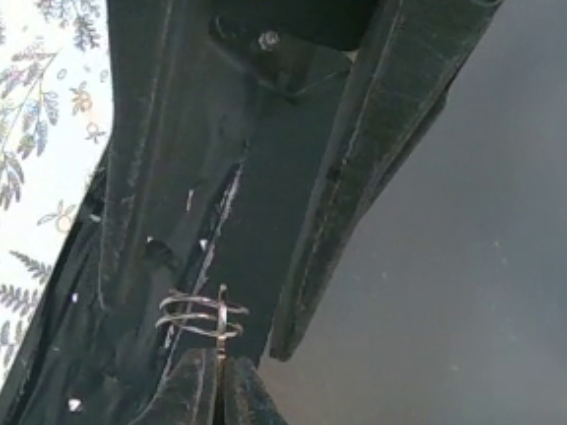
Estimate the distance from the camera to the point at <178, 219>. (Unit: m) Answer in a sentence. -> The point at <178, 219> is at a depth of 0.418m.
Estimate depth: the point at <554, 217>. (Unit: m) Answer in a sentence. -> The estimated depth of the point at <554, 217> from the camera is 0.641m.
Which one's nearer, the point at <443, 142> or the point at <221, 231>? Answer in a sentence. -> In this photo, of the point at <443, 142> and the point at <221, 231>, the one closer to the camera is the point at <221, 231>.
